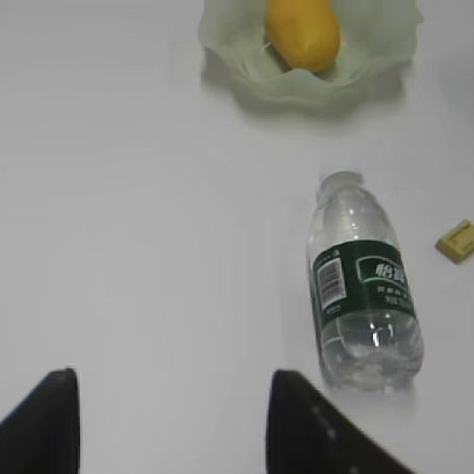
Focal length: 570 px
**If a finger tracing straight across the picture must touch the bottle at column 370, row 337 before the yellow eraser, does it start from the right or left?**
left

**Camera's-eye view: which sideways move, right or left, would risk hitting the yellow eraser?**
right

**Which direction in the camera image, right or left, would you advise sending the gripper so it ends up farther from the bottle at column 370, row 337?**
left

